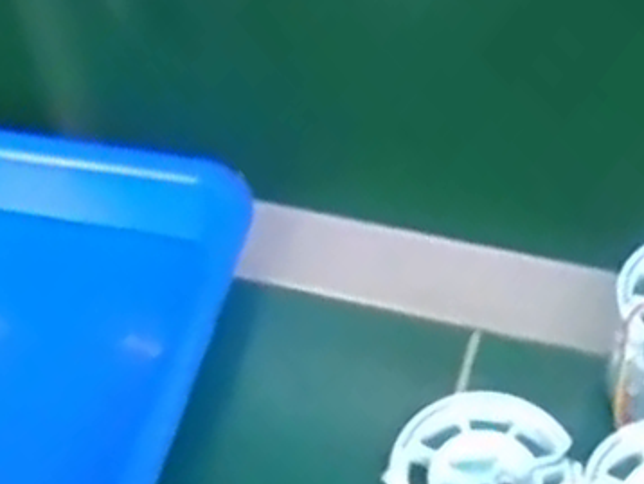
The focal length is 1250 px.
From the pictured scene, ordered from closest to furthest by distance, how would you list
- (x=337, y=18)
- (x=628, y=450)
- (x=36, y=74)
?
1. (x=628, y=450)
2. (x=36, y=74)
3. (x=337, y=18)

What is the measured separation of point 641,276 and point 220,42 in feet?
2.480

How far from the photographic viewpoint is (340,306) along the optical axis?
472mm

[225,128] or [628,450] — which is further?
[225,128]

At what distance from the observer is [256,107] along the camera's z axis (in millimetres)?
1189

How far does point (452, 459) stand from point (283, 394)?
9.8cm

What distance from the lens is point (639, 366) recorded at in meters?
0.407

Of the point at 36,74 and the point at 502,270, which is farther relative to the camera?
the point at 36,74

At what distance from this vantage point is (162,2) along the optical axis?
106.5 cm

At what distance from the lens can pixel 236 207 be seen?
491mm

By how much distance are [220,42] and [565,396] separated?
0.732 m

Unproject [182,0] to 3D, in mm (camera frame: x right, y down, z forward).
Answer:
(-119, -206, 1077)

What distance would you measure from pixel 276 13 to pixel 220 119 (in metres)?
0.116

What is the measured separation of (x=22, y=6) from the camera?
0.989 metres

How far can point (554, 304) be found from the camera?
47.0 cm

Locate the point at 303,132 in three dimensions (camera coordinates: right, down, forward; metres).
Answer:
(-0.018, -0.107, 1.232)

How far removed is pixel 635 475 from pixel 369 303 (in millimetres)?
133

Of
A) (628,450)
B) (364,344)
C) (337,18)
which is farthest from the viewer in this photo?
(337,18)

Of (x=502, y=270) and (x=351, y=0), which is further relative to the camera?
(x=351, y=0)

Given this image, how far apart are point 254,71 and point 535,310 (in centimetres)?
73.0

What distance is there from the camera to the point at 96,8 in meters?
1.035

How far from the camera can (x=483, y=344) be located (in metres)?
0.463

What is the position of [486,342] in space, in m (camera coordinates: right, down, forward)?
(0.061, 0.037, 0.464)
